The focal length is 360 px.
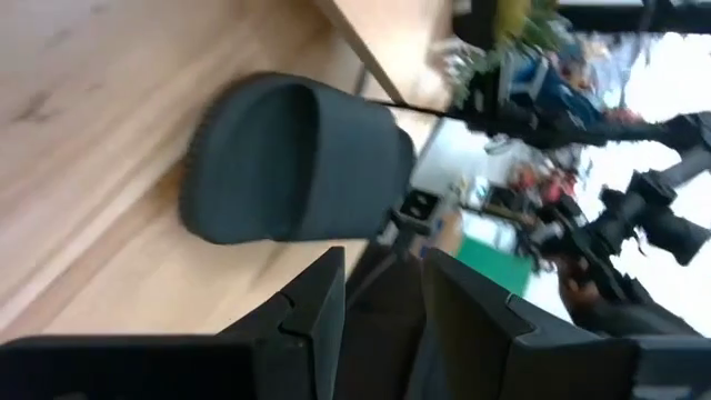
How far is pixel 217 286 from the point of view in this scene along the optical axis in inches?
8.98

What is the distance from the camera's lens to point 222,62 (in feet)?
0.61

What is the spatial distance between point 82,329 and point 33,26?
12.6 cm

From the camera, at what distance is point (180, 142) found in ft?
0.58

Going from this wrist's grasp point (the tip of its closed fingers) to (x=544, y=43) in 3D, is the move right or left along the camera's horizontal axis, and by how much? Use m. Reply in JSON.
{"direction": "right", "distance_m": 0.225}

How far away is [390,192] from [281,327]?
21.2cm

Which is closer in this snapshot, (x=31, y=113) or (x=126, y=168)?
(x=31, y=113)

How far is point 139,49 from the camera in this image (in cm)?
14.9

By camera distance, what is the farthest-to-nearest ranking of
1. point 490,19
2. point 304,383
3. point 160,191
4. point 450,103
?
point 450,103 > point 490,19 > point 160,191 > point 304,383

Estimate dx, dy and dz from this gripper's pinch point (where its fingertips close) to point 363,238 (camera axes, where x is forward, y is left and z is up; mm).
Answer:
(142, 6, -5)

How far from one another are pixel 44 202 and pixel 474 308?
0.16 metres

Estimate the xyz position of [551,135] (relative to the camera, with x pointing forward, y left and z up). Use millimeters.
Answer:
(740, -401, 142)

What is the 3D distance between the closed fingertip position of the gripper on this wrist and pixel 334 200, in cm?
11.4

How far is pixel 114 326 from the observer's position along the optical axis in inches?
6.94

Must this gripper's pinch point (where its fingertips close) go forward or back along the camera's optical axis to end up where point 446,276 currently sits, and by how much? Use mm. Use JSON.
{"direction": "back", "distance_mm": 26}

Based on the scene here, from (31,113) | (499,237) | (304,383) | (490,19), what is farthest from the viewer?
(499,237)

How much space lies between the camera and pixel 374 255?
16.69 inches

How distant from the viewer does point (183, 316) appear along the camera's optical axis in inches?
8.34

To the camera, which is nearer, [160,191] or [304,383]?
[304,383]

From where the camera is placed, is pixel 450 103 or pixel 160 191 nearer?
pixel 160 191

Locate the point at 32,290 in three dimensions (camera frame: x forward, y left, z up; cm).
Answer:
(14.2, 12.9, -3.5)

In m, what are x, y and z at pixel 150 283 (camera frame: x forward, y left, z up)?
(0.186, 0.108, -0.042)

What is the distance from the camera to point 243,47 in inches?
7.64

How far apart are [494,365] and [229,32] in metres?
0.19

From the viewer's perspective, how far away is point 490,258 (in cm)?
337.6

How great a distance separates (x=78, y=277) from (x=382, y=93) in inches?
10.79

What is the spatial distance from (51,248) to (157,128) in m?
0.07
